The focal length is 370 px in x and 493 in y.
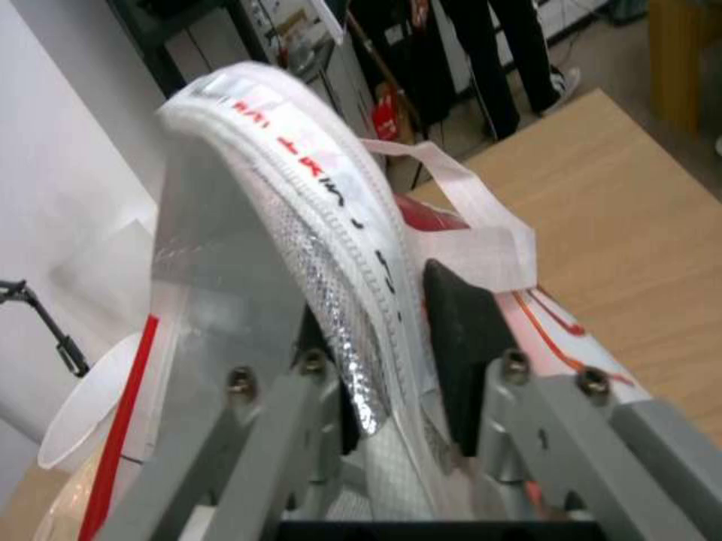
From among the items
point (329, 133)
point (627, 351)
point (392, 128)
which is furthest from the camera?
point (392, 128)

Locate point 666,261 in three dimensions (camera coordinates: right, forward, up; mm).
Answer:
(319, 379, 10)

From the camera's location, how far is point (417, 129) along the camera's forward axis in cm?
267.1

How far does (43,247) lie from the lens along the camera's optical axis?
0.826 metres

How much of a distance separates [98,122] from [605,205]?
86.3 cm

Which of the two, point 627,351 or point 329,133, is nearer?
point 329,133

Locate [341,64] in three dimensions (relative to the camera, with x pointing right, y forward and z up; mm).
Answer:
(-124, 2024, 877)

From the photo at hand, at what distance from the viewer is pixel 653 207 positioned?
16.70 inches

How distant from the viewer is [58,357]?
99.5 centimetres

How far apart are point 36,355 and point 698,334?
4.563 feet

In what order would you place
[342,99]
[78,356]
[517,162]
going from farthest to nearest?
[342,99]
[78,356]
[517,162]

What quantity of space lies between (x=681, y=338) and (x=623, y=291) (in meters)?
0.064

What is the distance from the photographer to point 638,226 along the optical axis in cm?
42.1

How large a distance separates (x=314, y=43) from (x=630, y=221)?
173.4cm

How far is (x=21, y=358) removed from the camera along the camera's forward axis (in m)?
1.006

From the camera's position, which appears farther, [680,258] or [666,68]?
[666,68]

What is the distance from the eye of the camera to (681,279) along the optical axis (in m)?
0.360

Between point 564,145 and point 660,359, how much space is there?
33.0 centimetres

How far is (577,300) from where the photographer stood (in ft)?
1.329

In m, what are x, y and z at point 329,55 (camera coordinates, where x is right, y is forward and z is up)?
(-0.168, 1.818, 0.822)

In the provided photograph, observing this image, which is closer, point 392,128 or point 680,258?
point 680,258

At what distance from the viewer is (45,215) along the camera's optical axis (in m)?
0.784

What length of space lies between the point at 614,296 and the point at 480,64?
166.8 centimetres
